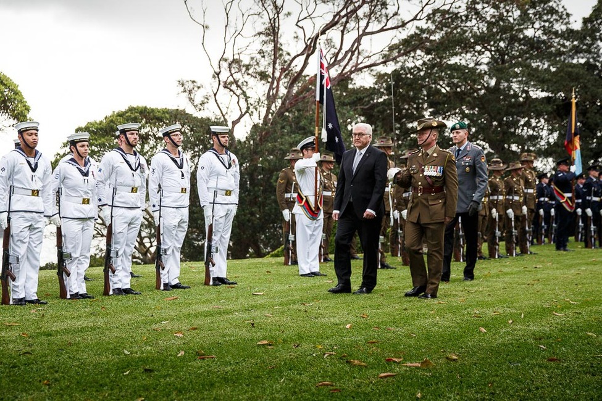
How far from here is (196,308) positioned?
296 inches

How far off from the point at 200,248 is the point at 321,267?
1213 cm

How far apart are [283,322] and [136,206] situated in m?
3.73

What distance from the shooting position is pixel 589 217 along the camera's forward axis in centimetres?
1802

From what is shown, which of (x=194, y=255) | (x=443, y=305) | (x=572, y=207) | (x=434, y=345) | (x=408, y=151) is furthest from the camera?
(x=194, y=255)

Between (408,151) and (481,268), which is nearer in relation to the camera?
(481,268)

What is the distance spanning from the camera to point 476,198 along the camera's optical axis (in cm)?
973

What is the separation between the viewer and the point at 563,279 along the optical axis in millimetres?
9781

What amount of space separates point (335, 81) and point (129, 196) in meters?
17.2

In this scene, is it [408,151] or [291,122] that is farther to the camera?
[291,122]

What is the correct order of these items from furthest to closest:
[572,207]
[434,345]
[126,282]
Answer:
[572,207]
[126,282]
[434,345]

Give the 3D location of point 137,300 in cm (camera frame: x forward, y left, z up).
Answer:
(832, 198, -122)

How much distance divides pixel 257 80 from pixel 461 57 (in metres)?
8.50

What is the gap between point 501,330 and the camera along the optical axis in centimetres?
606

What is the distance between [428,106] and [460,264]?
1597 centimetres

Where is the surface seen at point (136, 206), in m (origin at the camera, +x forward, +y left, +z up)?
(9.38, 2.26, -0.09)

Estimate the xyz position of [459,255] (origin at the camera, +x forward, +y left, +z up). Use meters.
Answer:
(14.19, -3.29, -1.13)

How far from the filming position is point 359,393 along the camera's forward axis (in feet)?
14.7

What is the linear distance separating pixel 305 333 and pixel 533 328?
2.03 m

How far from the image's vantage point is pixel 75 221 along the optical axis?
888cm

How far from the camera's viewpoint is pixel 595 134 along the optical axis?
1146 inches

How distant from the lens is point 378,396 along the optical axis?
4.45m

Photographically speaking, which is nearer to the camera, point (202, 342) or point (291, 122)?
point (202, 342)
